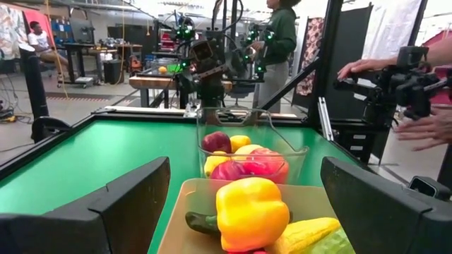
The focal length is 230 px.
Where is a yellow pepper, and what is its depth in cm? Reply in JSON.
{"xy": [253, 215], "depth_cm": 23.5}
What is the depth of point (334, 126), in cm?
79.3
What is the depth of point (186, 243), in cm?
29.3
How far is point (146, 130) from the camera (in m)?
0.68
